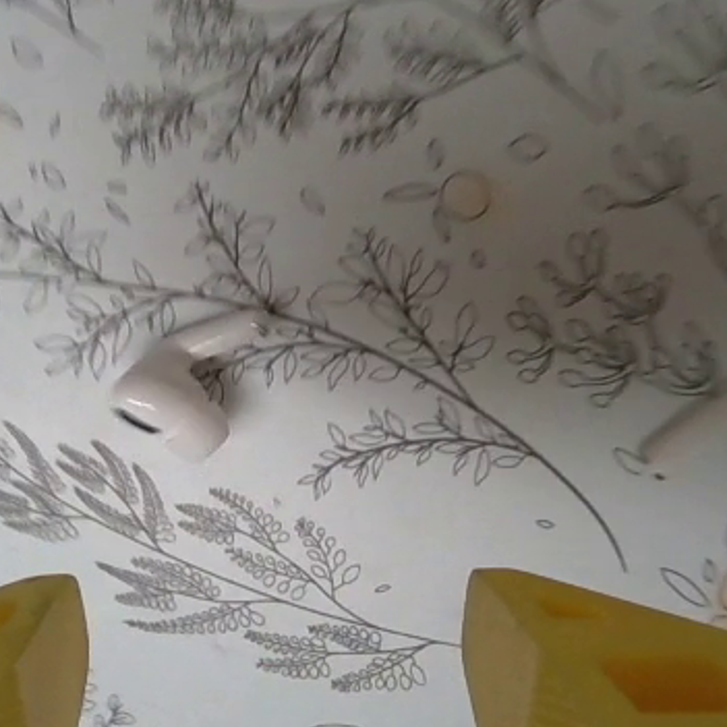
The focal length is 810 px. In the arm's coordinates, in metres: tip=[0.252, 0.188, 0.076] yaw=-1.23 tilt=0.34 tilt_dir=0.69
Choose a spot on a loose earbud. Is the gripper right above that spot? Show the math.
Loose earbud: at (172, 392)
Going straight down, the gripper lands at: (311, 444)
Offset right in the picture: about -0.025 m
Offset up in the picture: about 0.012 m
Picture right, in the arm's axes = (cos(yaw), sin(yaw)) = (cos(-1.23), sin(-1.23)) = (0.334, -0.942)
Picture up, in the arm's axes = (-sin(yaw), cos(yaw)) = (0.942, 0.334)
Move = offset right * picture right + offset up * picture up = -0.025 * (0.334, -0.942) + 0.012 * (0.942, 0.334) = (0.003, 0.028) m
Goal = tip + move = (0.252, 0.188) + (0.003, 0.028) = (0.255, 0.216) m
Length of the move = sqrt(0.003^2 + 0.028^2) = 0.028 m
Lined up (within 0.02 m)? 0.028 >= 0.02, so no
